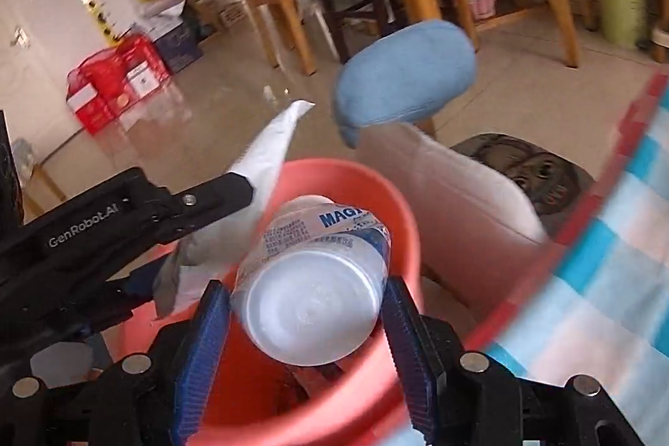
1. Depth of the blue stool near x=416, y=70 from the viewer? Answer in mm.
524 mm
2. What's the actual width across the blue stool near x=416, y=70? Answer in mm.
132 mm
